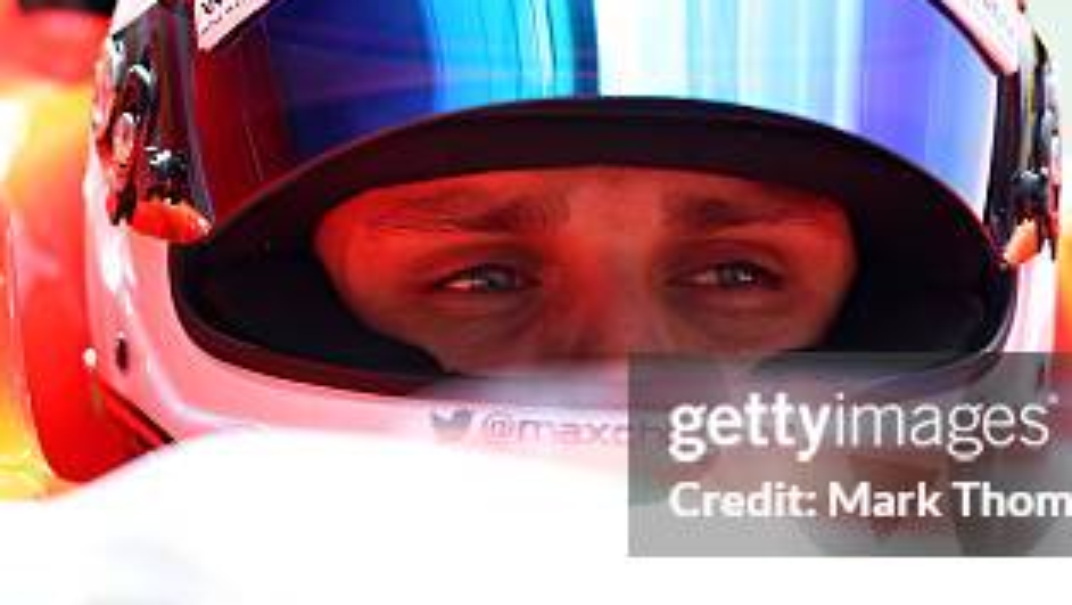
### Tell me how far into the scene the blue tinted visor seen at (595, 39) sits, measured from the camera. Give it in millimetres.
Close to 1305 mm.

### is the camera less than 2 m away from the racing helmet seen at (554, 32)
Yes.

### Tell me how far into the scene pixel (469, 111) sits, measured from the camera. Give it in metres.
Looks like 1.320 m.

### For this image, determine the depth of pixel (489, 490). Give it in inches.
Looks like 40.8 in.

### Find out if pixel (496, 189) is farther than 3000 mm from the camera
No.

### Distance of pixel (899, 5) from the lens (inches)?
Approximately 52.8 in.

